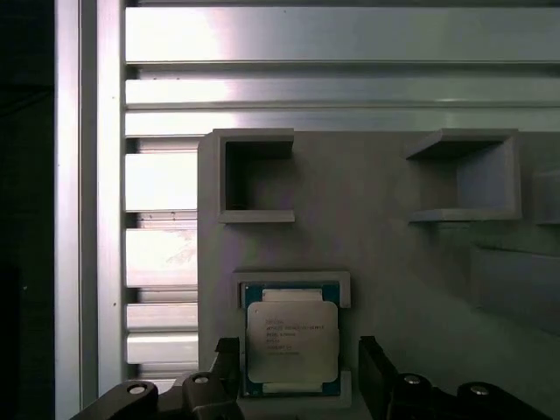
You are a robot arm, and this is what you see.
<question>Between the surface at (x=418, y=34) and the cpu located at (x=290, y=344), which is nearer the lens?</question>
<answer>cpu located at (x=290, y=344)</answer>
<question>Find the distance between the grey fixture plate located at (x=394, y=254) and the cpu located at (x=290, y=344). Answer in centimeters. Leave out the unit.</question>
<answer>7.0</answer>
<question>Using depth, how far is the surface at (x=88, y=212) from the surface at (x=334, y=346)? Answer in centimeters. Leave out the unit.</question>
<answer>14.4</answer>
